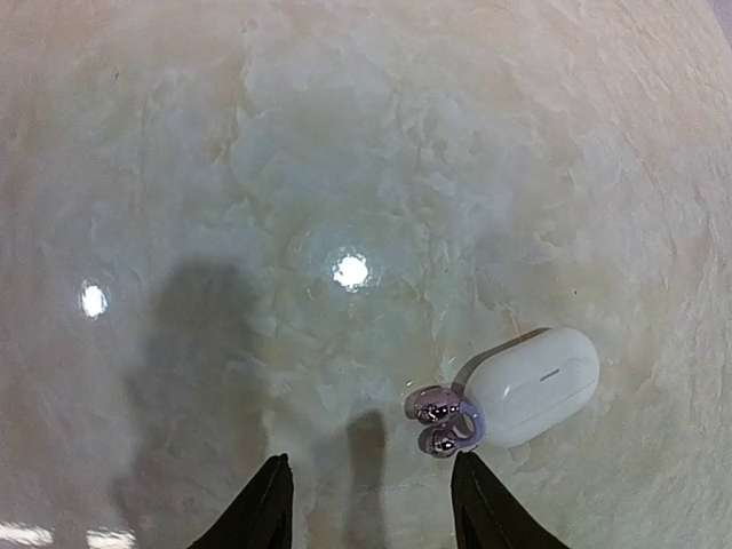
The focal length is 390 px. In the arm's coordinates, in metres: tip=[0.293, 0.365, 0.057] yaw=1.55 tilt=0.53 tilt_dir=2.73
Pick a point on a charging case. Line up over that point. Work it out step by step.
Charging case: pixel (540, 382)
Spot straight below the gripper: (341, 417)
Gap right in the image ≈ 0.073 m
Gap up in the image ≈ 0.012 m
Image right, in the arm's axes = (cos(yaw), sin(yaw)) = (cos(1.55), sin(1.55)) = (0.021, 1.000)
Image up, in the arm's axes = (-sin(yaw), cos(yaw)) = (-1.000, 0.021)
Move = gap right × image right + gap up × image up = 0.073 × (0.021, 1.000) + 0.012 × (-1.000, 0.021) = (-0.010, 0.073) m
Goal = tip + move = (0.293, 0.365) + (-0.010, 0.073) = (0.283, 0.438) m
Distance to move = √((-0.010)² + 0.073²) = 0.074 m
Lined up to begin with (within 0.02 m)? 0.074 ≥ 0.02, so no
